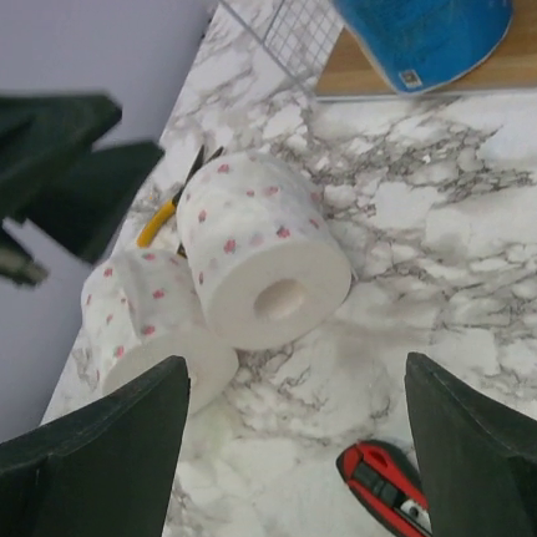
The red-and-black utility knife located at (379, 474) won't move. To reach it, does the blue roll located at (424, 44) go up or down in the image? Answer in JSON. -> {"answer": "down"}
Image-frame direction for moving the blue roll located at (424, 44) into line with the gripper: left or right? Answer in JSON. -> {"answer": "left"}
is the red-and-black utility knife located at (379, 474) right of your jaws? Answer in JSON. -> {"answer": true}
